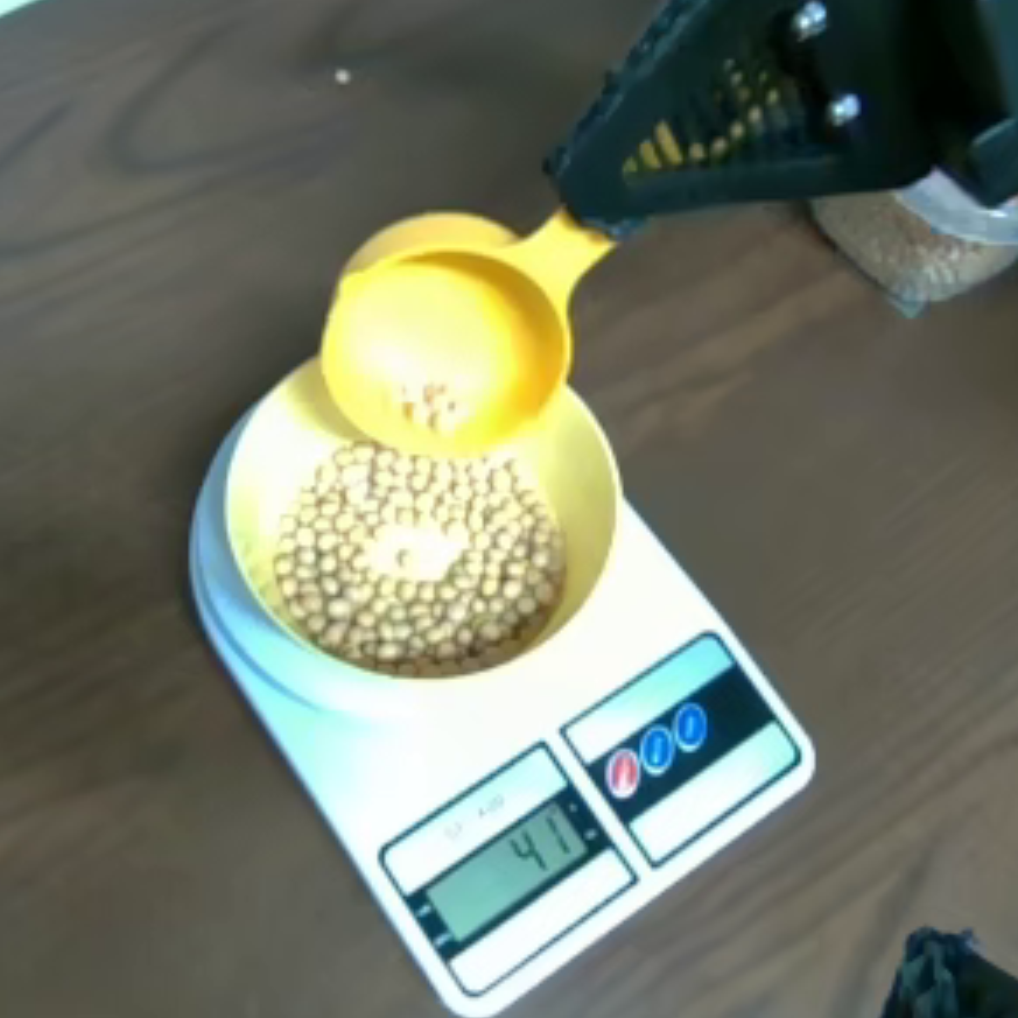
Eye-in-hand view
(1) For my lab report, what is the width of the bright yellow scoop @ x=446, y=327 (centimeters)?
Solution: Around 6.2 centimeters across.
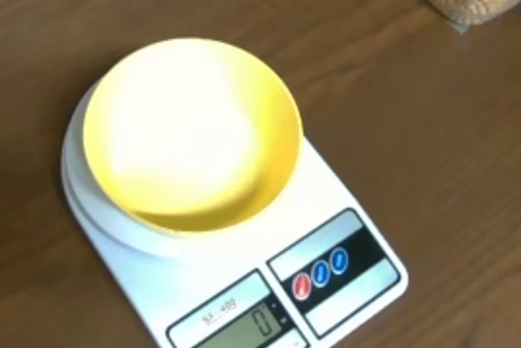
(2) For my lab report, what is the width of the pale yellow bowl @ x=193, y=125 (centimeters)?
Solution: Around 11.9 centimeters across.
